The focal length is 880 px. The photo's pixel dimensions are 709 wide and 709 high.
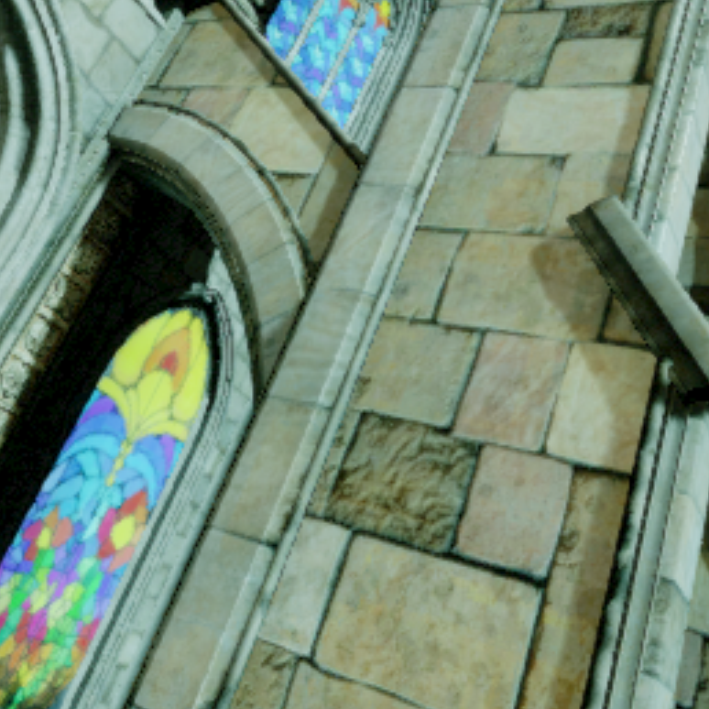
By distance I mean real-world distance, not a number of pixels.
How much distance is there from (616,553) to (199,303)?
22.6 ft

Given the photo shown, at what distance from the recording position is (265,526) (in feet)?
17.7

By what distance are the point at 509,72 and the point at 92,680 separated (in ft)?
24.5

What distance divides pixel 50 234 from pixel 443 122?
3756 millimetres

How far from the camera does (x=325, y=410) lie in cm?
559

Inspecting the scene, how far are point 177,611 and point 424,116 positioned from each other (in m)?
3.61

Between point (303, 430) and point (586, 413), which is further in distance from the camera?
point (303, 430)

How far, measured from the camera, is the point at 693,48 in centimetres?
563

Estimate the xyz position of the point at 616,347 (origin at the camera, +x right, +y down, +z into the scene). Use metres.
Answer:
(1.48, -0.07, 4.90)

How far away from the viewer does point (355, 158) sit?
6.49 m

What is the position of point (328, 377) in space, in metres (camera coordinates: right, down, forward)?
(-0.15, 0.10, 5.64)

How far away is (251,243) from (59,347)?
2393mm

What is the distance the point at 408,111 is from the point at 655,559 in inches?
141

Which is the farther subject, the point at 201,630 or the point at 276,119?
the point at 276,119

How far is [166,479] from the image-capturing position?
34.4 feet

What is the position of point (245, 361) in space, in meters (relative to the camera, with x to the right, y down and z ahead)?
(-1.29, -0.01, 11.03)

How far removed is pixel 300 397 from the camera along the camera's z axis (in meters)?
5.67

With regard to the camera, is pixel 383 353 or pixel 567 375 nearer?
pixel 567 375

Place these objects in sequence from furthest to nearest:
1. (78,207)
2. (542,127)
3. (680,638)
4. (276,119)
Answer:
(78,207), (276,119), (542,127), (680,638)

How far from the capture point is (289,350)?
5.88m

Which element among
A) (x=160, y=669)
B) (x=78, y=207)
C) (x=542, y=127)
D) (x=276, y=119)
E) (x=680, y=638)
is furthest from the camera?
(x=78, y=207)

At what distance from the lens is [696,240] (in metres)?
9.61

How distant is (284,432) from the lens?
5.61 metres
